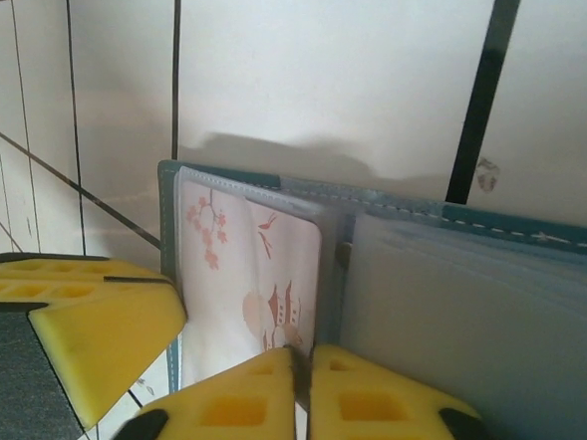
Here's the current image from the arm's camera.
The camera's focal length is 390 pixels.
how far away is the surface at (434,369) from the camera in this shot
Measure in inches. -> Its depth is about 3.1 inches.
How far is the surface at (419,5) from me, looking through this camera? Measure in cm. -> It's about 7.1 centimetres away.
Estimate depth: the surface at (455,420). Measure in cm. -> Looks like 5.9 centimetres.
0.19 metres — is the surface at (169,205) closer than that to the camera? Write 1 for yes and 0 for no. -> 1
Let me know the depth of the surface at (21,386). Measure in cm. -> The camera is 9.7 centimetres from the surface at (21,386).
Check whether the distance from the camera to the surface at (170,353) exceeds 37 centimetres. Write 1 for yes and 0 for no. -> 0
